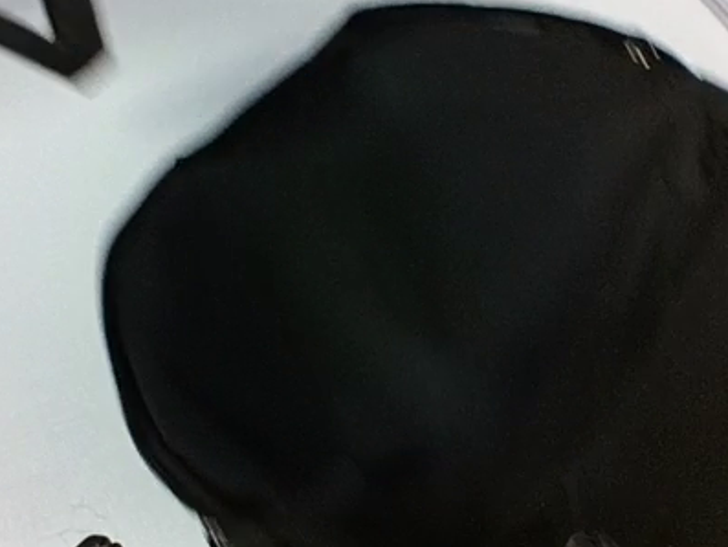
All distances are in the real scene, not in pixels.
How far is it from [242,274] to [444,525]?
0.123m

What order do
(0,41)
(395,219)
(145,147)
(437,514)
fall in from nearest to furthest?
(0,41) < (437,514) < (395,219) < (145,147)

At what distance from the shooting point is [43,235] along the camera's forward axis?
0.352 m

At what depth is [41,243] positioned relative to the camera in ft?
1.147

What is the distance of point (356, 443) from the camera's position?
21.9 cm

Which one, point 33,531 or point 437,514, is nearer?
point 437,514

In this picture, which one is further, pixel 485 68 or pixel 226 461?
pixel 485 68

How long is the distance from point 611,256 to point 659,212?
0.034 meters

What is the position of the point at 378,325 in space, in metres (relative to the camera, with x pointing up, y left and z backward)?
(-0.020, -0.006, -0.240)

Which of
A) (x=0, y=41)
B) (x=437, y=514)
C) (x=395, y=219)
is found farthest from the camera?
(x=395, y=219)

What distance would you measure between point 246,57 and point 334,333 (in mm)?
252

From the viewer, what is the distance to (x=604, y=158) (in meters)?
0.264

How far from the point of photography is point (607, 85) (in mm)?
284

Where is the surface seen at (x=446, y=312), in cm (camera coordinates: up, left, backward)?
(-1.5, -3.1, -24.0)

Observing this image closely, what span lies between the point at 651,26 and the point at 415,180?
0.305m

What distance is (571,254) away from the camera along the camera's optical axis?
0.246m

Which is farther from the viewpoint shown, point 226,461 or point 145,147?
point 145,147

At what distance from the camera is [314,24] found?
0.426 metres

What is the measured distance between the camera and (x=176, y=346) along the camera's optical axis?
0.765ft

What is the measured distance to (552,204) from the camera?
25.7 centimetres

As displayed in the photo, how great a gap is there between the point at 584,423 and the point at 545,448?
1.8cm

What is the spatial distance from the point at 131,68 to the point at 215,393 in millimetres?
286

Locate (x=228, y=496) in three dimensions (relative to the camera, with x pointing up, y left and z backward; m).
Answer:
(-0.076, 0.046, -0.202)
